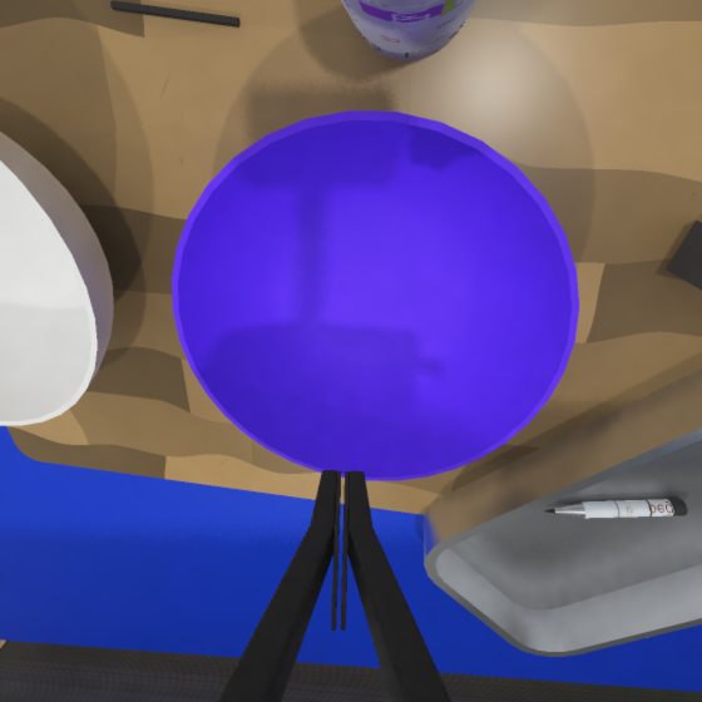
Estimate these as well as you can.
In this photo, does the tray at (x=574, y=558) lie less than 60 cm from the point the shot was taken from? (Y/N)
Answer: Y
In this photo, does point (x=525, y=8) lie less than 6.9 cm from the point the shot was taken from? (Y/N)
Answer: N
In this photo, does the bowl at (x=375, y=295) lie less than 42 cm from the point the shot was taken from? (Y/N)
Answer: Y
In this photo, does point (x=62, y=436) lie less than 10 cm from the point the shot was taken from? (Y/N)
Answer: N
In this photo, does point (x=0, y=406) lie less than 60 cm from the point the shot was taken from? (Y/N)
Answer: Y
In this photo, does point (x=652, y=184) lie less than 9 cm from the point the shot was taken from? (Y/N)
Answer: N
